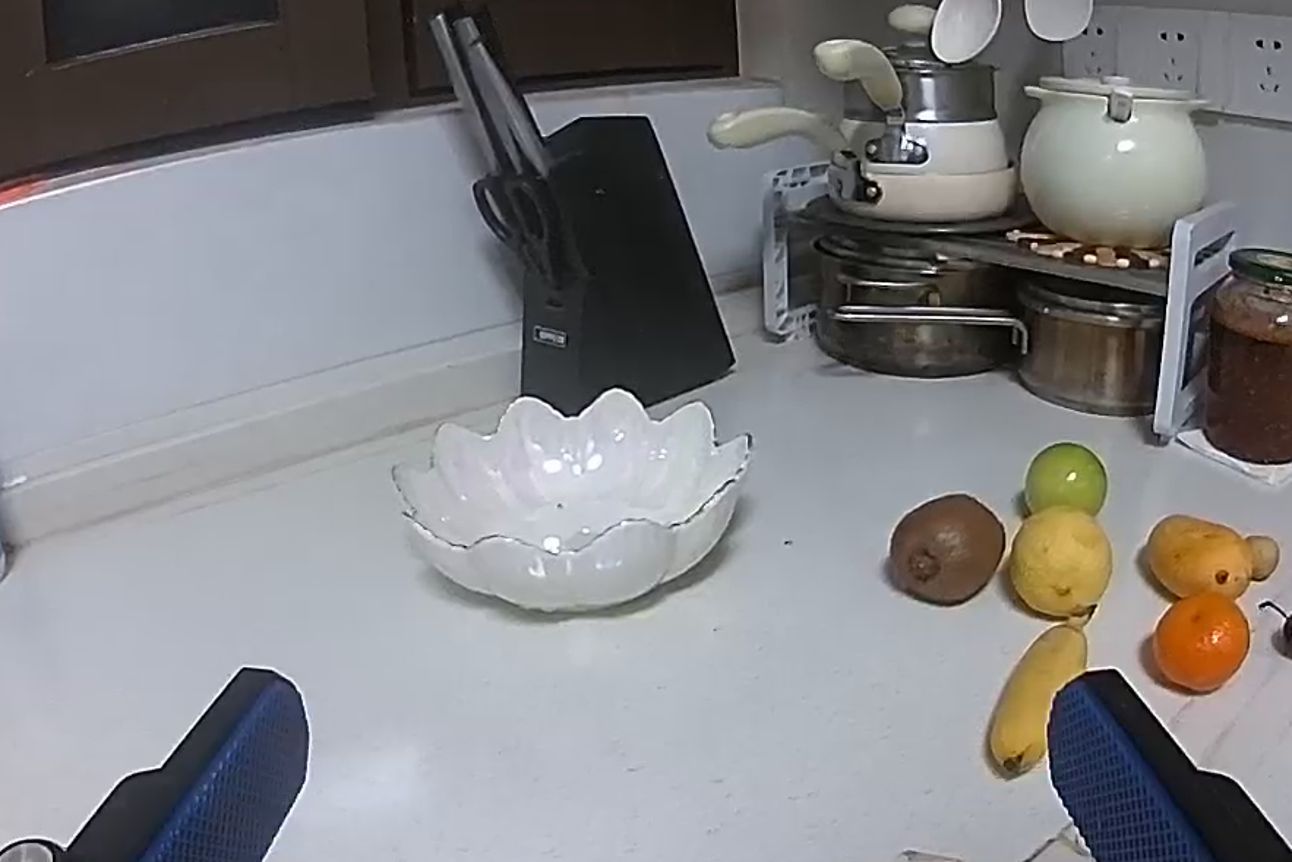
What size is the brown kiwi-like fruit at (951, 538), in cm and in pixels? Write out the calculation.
Physical size ≈ 5.9 cm
Edge pixels: (921, 600), (972, 497)
Size in the image = √((972 - 921)² + (600 - 497)²) = 115 px
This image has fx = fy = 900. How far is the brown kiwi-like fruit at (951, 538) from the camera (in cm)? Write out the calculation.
Depth = focal length × physical size / size in the image = 900 × 5.9 / 115 = 46.2 cm
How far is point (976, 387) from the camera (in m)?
0.742
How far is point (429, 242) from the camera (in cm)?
69.3
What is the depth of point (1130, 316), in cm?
62.5
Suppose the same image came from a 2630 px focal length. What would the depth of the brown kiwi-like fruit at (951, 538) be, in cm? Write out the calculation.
Depth = focal length × physical size / size in the image = 2630 × 5.9 / 115 = 134.9 cm
